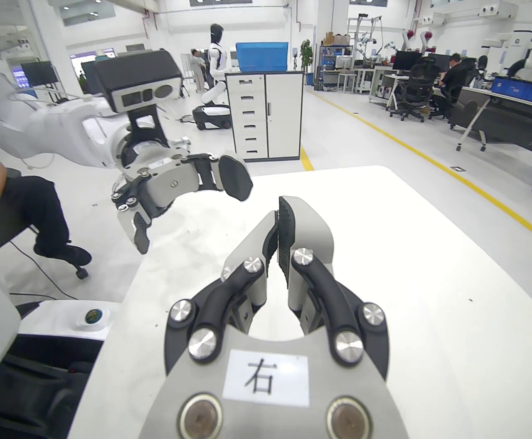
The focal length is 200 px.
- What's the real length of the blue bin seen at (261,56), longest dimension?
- Approximately 0.50 m.
